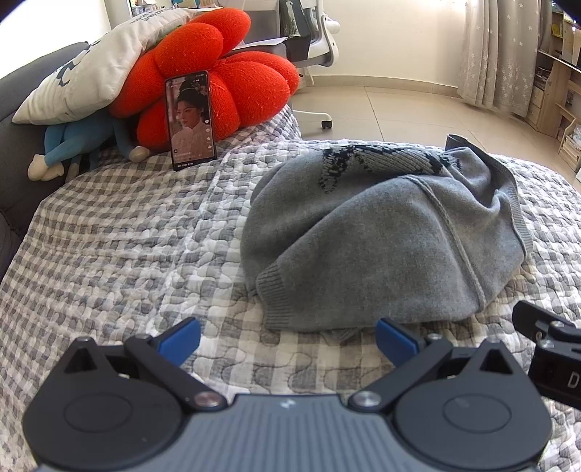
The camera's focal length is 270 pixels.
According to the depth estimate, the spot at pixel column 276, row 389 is 17 cm from the camera.
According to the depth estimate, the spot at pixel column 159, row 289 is 25 cm from the camera.
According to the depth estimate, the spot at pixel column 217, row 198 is 32 cm from the camera.
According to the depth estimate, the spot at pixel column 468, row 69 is 128 cm from the camera.
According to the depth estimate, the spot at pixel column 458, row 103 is 152 cm from the camera.
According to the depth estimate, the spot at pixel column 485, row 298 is 17 cm from the camera.
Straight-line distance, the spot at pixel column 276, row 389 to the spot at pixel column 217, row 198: 23 cm.
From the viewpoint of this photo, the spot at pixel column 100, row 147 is 51 cm away.
